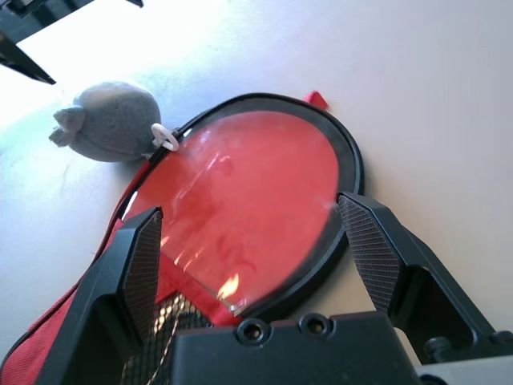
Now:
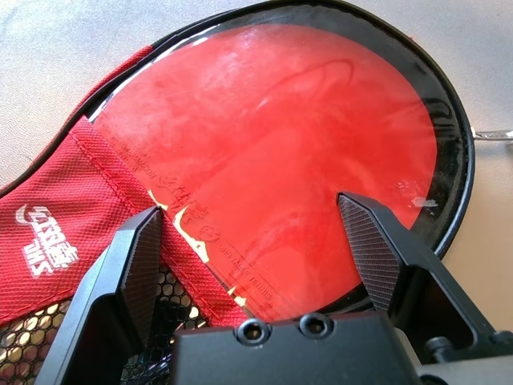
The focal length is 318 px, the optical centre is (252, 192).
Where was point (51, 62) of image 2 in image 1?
[94, 190]
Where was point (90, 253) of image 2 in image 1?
hidden
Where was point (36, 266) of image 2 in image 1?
hidden
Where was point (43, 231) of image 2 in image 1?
hidden
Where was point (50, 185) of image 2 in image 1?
hidden
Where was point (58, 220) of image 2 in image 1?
hidden
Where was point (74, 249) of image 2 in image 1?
hidden
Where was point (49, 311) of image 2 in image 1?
hidden
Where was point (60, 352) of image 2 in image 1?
on the gripper
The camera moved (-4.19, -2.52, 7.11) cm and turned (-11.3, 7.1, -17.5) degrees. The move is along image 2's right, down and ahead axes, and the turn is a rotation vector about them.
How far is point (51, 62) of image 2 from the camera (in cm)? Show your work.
Same point in image 1: (94, 190)
Lens distortion: small
Without the rotation = (94, 190) rotated by (11.3, -7.1, 17.5) degrees = (54, 65)
Disparity in x = 54 − 51 = 3 px, too small to triangulate
Depth ≈ 18.5 cm
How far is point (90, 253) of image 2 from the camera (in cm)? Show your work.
Same point in image 1: hidden, so can't triangulate
Depth ≈ 12.3 cm
